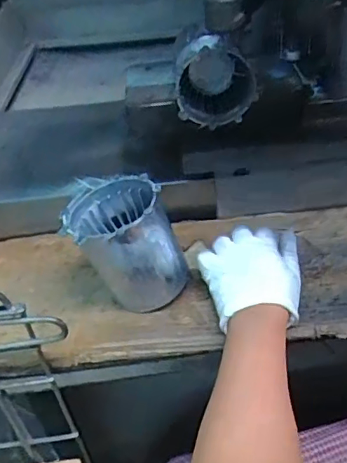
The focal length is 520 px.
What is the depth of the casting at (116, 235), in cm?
54.6
